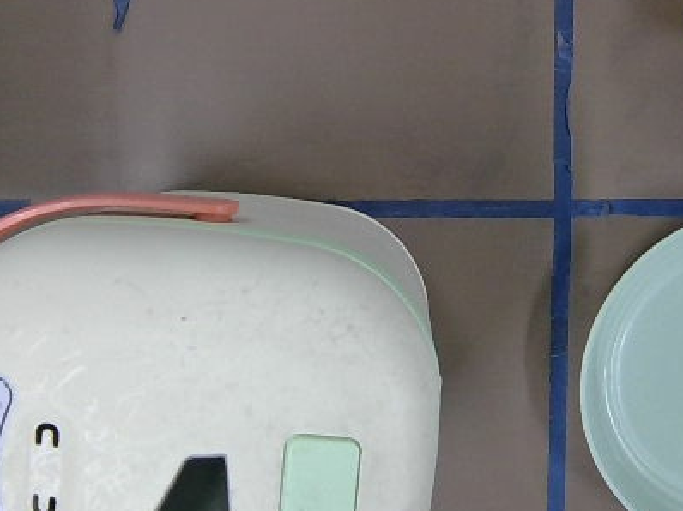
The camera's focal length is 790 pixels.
1. how much do we shift the wrist sideways to center the fingers on the button near (321, 463)
Options: left by 4 cm | right by 4 cm
left by 4 cm
2. Going 18 cm along the direction the fingers point: short of the button near (321, 463) still?
Options: No | Yes
No
